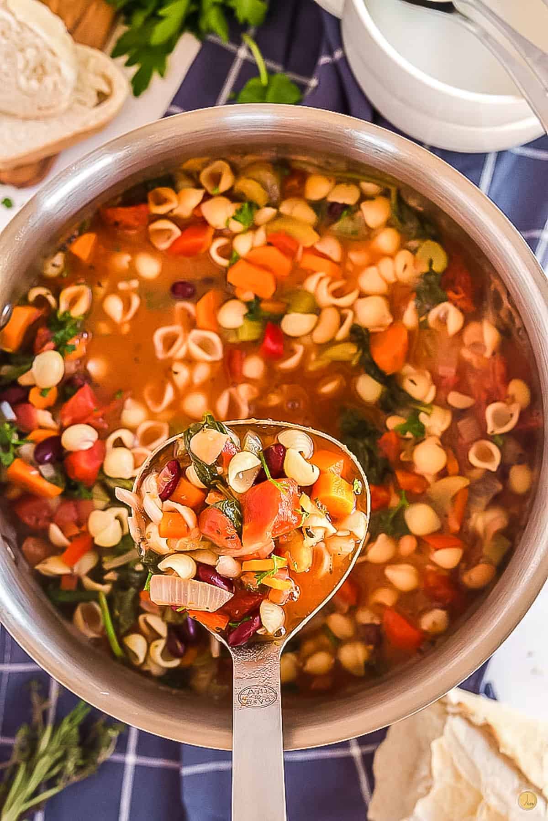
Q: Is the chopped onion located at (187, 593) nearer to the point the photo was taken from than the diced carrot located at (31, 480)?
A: yes
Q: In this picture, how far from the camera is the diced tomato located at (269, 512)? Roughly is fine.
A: approximately 399 millimetres
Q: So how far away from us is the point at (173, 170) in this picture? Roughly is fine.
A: approximately 475 millimetres
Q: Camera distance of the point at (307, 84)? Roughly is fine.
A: approximately 506 millimetres
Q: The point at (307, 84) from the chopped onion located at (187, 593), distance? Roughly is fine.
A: approximately 231 millimetres
